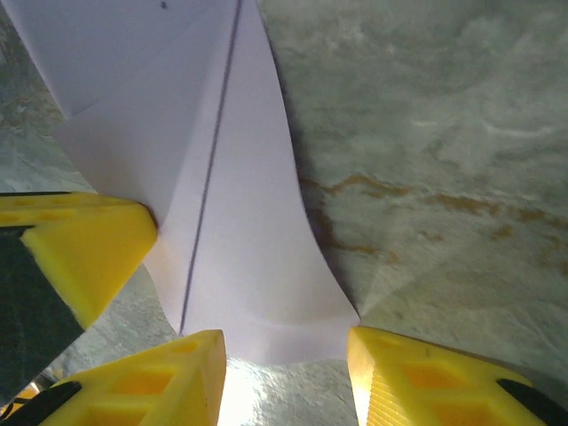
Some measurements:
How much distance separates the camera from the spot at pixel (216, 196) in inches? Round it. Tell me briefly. The depth is 4 in.
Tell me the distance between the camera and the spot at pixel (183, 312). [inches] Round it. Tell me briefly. Estimated at 6 in.
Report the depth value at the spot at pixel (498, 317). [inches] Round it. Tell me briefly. Its depth is about 3 in.
